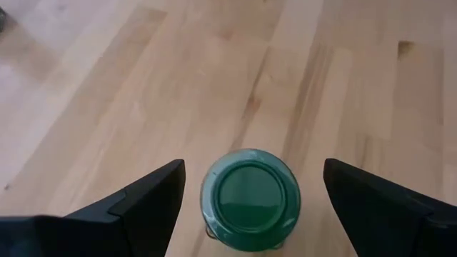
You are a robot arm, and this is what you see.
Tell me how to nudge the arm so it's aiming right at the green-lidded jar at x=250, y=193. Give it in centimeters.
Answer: left: 0.2 centimeters / down: 0.4 centimeters
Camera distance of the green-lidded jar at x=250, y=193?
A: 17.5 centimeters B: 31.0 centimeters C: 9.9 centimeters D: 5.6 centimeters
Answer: C
